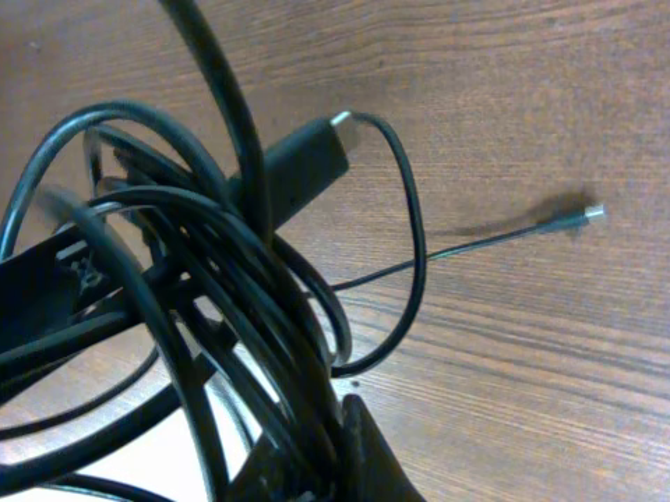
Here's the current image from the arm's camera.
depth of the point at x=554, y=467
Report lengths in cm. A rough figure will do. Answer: Depth: 23 cm.
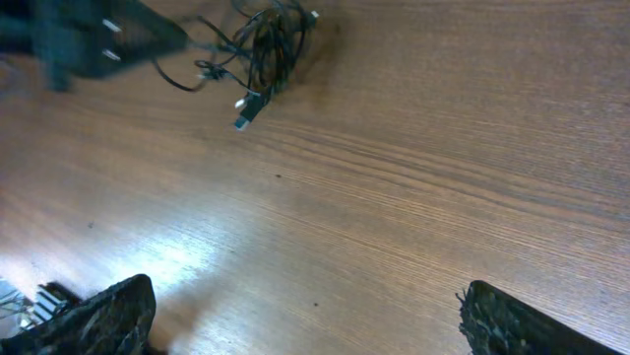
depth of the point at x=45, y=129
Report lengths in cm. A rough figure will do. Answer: Depth: 62 cm.
